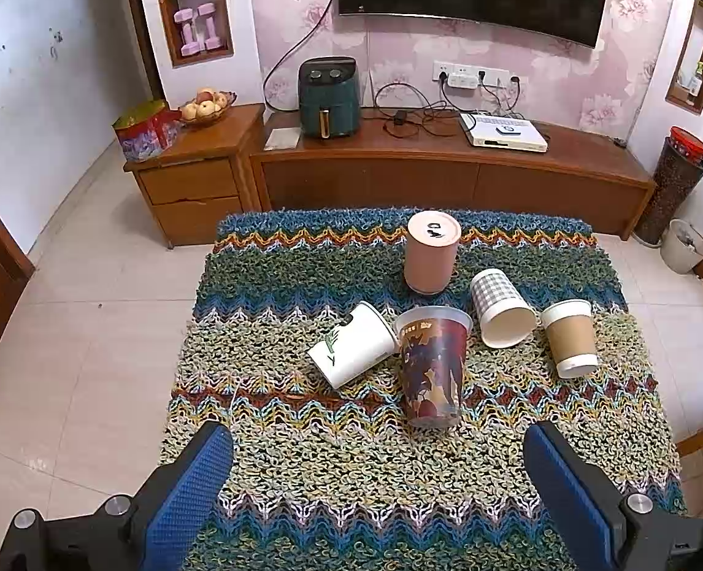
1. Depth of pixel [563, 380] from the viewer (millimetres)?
The depth is 411 millimetres.
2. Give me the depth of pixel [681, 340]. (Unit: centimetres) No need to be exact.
It's about 115 centimetres away.
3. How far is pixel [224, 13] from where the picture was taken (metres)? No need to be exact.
About 1.16 metres from the camera.
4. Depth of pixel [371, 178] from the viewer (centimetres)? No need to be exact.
That's 141 centimetres.
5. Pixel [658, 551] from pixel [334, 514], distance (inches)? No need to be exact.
Somewhere around 14 inches.
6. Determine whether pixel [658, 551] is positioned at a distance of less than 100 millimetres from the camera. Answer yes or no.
yes
